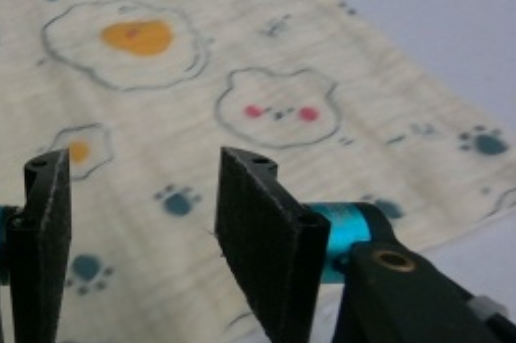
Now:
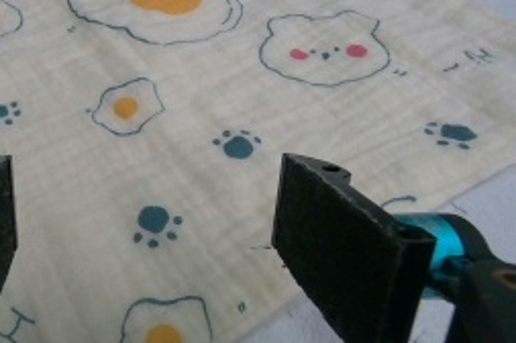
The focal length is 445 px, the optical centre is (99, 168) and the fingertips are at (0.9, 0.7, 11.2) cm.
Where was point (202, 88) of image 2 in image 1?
[154, 139]
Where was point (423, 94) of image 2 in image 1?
[363, 166]
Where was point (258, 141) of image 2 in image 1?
[197, 200]
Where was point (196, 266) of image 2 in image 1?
[119, 317]
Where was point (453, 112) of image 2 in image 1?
[388, 187]
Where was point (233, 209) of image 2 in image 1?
[162, 266]
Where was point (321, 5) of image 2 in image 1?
[284, 60]
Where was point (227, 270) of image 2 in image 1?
[146, 325]
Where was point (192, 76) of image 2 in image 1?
[146, 126]
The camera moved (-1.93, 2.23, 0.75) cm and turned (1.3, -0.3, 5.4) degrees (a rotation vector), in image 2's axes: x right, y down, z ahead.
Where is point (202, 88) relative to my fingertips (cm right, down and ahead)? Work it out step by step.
Same point in image 1: (154, 139)
Lens distortion: small
Without the rotation = (154, 139) rotated by (-1.3, 0.3, -5.4) degrees = (154, 144)
Parallax in y = 144 - 88 = 56 px
Pixels from centre = 144 - 168 = -24 px
Depth = (focal length · move down - pixels from centre · move ahead) / parallax = (445 · 2.23 - (-24) · 0.75) / 56 = (992.35 - (-18)) / 56 = 1010.35 / 56 = 18.0 cm
Right of the camera = (x - centre x) · depth / focal length = (202 - 99) · 18.0 / 445 = 4.2 cm
Down from the camera = (y - centre y) · depth / focal length = (88 - 168) · 18.0 / 445 = -3.2 cm
From the fingertips = (right, down, depth) - fingertips = (4.2, -3.2, 18.0) - (0.9, 0.7, 11.2) = (3.3, -3.9, 6.8) cm
Between the fingers? no
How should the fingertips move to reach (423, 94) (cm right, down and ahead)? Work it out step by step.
Same point in image 1: (363, 166)
Lens distortion: small
Without the rotation = (363, 166) rotated by (-1.3, 0.3, -5.4) degrees = (365, 151)
Parallax in x = 365 - 423 = -58 px
Pixels from centre = 365 - 99 = 266 px
Depth = (focal length · move right - pixels from centre · move ahead) / parallax = (445 · (-1.93) - 266 · 0.75) / (-58) = (-858.85 - 199.5) / (-58) = -1058.35 / (-58) = 18.2 cm
Right of the camera ≈ 13.4 cm
Down from the camera ≈ -3.1 cm
From the fingertips = (right, down, depth) - fingertips = (13.4, -3.1, 18.2) - (0.9, 0.7, 11.2) = (12.5, -3.8, 7.0) cm
Between the fingers? no
